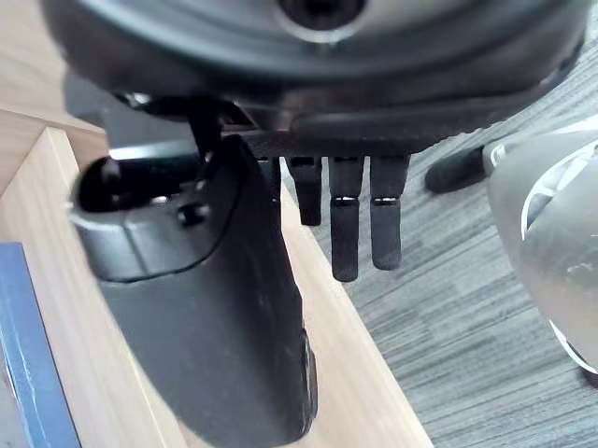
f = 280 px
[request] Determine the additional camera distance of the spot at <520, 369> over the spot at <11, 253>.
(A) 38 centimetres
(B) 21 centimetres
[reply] (B) 21 centimetres
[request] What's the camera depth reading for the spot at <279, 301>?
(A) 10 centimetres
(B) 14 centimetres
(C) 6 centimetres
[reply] (C) 6 centimetres
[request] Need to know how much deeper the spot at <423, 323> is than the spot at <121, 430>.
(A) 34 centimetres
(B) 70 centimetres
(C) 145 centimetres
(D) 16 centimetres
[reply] (A) 34 centimetres
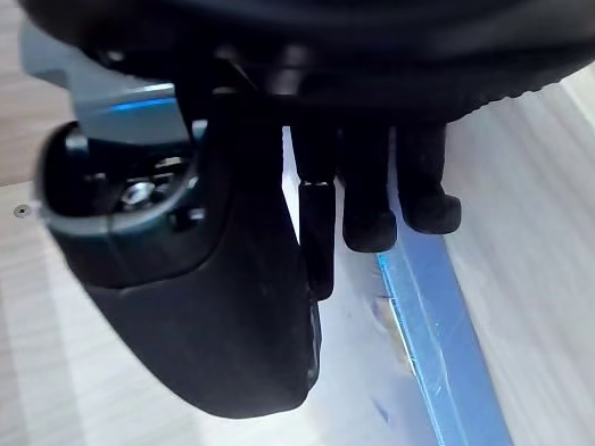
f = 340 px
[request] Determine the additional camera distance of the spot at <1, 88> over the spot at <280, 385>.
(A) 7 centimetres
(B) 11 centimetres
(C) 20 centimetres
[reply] (C) 20 centimetres
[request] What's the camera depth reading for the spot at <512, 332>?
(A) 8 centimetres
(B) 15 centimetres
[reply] (B) 15 centimetres
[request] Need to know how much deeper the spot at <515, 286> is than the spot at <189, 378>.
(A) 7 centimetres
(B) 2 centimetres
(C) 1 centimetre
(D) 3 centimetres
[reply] (A) 7 centimetres
